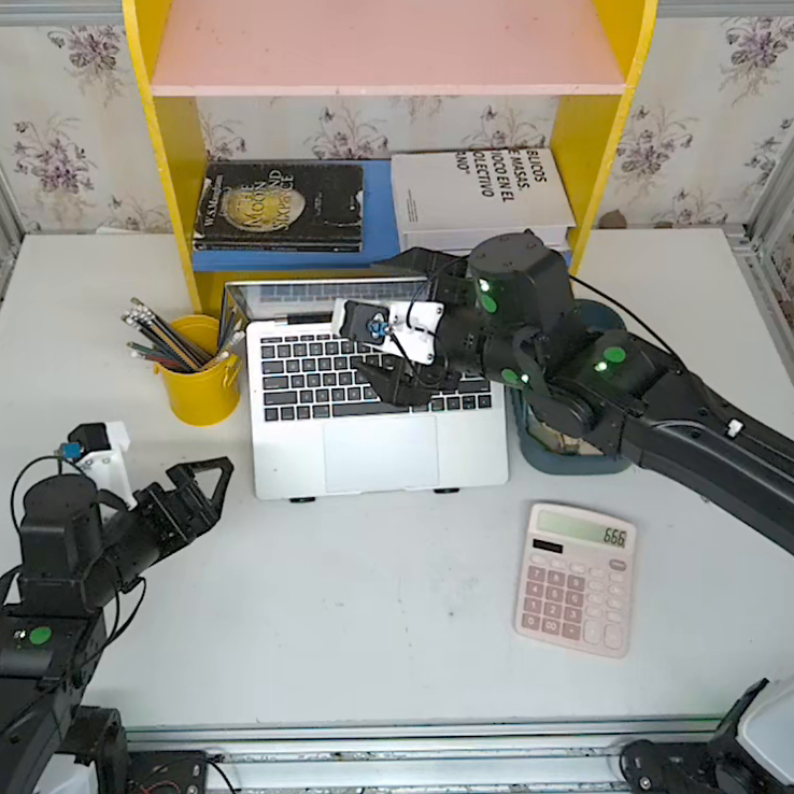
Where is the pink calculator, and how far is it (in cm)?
(573, 585), 85.9 cm
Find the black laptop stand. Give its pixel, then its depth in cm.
(300, 499), 93.0 cm
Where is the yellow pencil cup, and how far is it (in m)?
(209, 395), 0.964 m
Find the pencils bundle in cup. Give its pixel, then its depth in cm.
(157, 342), 93.8 cm
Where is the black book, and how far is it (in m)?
(317, 208), 1.036 m
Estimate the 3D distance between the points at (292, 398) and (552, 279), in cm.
45.2
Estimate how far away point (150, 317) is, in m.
0.923
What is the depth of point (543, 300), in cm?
56.2
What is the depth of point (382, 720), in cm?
79.4
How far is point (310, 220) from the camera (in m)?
1.021
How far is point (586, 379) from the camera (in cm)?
55.5
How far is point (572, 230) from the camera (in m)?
0.988
